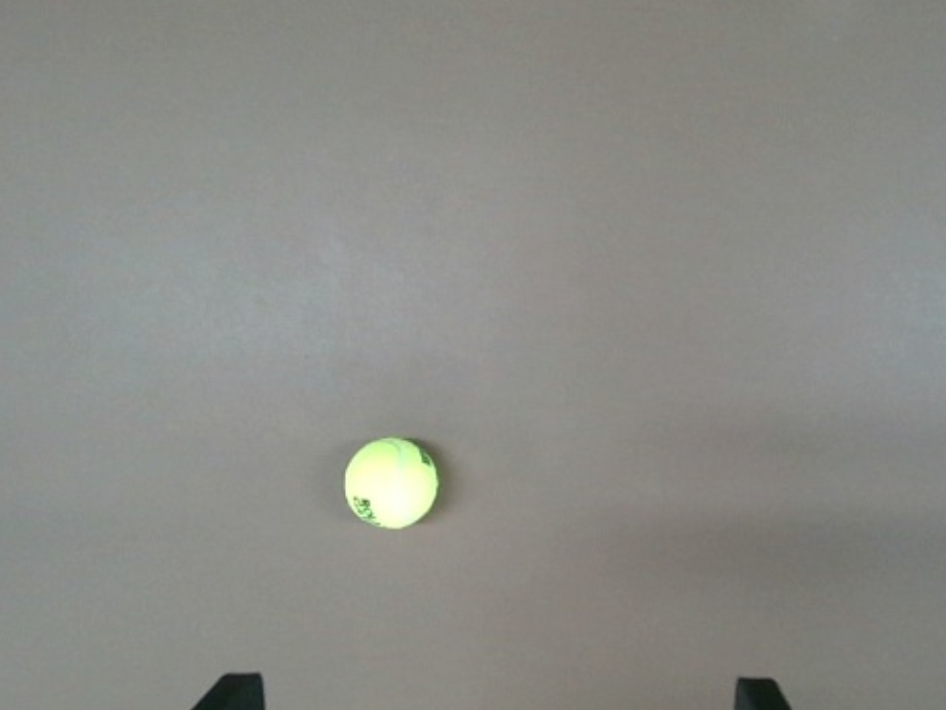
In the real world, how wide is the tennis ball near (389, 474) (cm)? 6.6 centimetres, roughly.
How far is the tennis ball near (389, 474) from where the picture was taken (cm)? Estimated at 58.1 centimetres.
